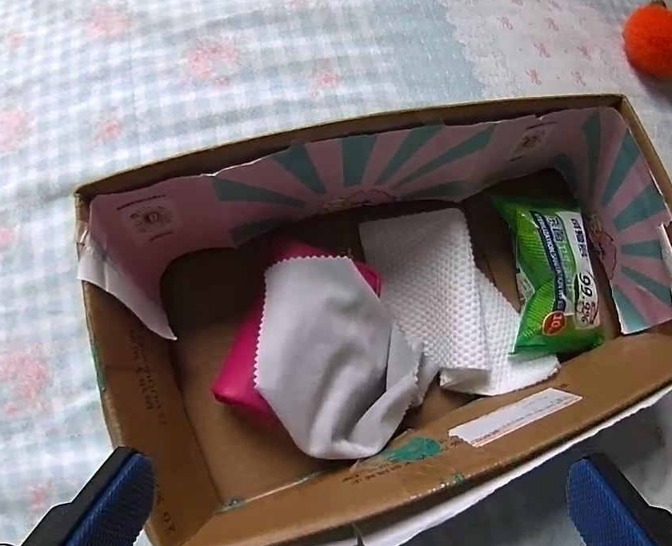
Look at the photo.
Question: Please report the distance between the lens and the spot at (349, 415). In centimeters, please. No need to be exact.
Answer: 25

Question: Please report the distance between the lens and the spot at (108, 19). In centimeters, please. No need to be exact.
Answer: 35

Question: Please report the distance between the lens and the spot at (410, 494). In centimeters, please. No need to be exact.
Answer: 18

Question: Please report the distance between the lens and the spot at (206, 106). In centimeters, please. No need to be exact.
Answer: 33

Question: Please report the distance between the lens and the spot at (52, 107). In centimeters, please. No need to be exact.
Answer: 32

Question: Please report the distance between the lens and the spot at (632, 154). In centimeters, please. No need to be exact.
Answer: 26

